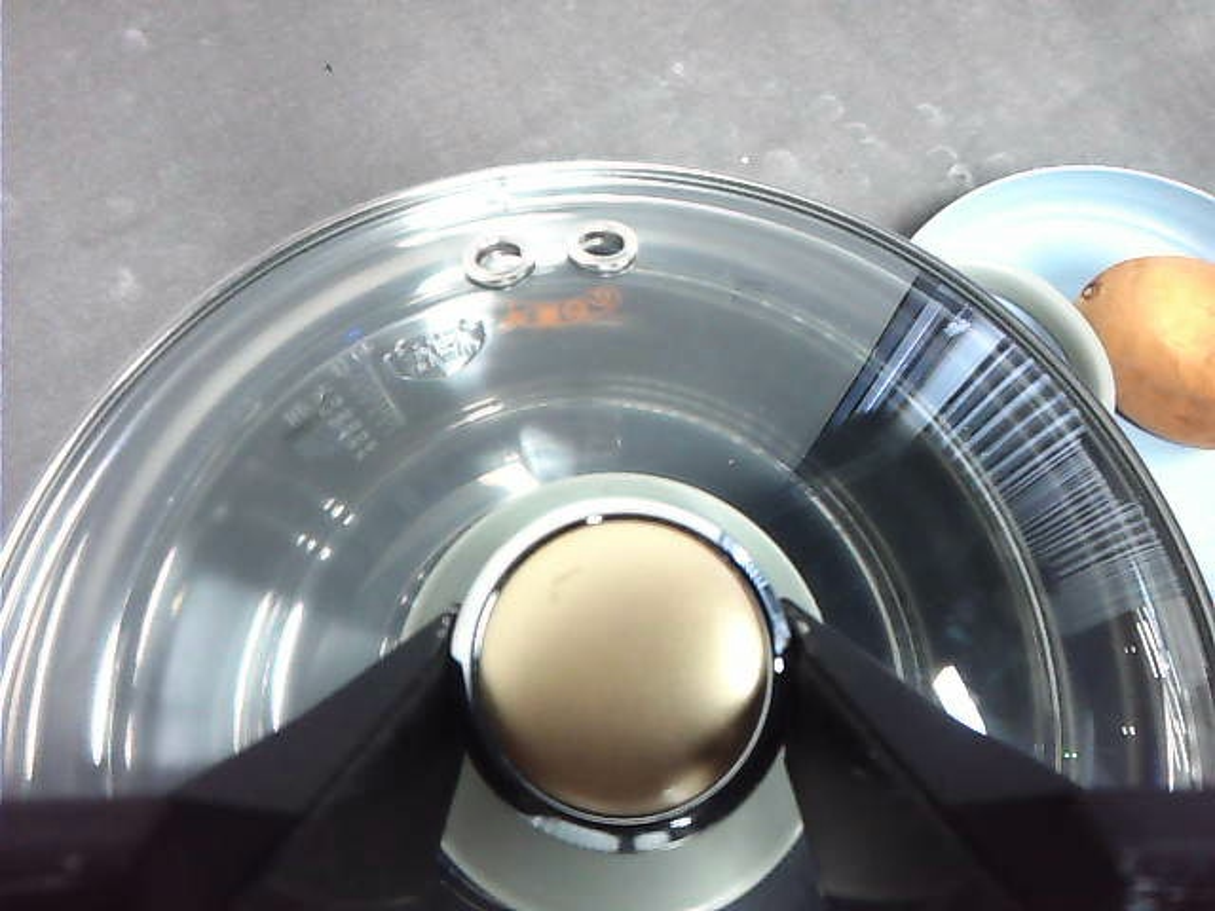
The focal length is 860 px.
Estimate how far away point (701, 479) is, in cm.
19.7
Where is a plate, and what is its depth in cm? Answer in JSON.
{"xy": [1052, 223], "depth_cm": 36.9}
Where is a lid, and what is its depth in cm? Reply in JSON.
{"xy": [490, 350], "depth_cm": 18.8}
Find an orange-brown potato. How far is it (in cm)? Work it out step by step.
Position in the image: (1149, 308)
Opposite edges: (1145, 259), (1145, 427)
Span in pixels = 427 − 259 = 168 px
Actual span ≈ 6.3 cm
Distance from the camera = focal length × actual span ÷ span in pixels = 860 × 6.3 ÷ 168 = 32.2 cm
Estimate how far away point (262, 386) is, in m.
0.175
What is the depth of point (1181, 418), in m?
0.316
